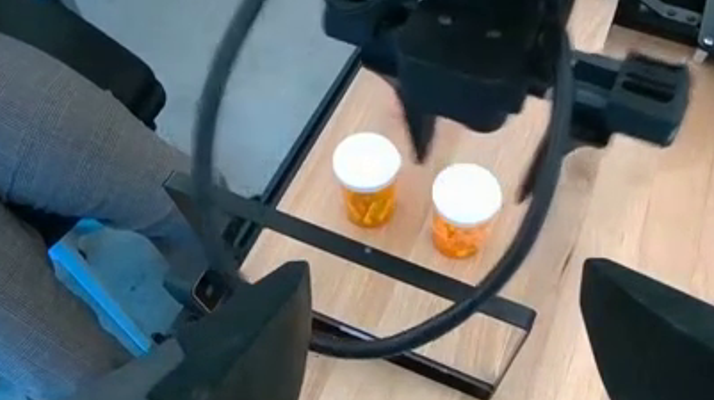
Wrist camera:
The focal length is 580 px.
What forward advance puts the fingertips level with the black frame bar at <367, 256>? 15.1 cm ahead.
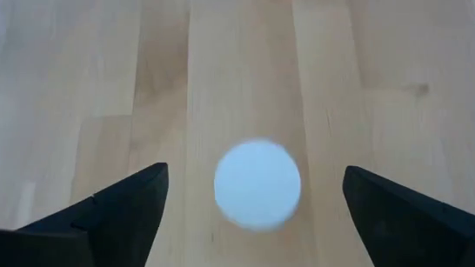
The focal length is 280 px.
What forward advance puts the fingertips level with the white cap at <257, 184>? 2.9 cm ahead.
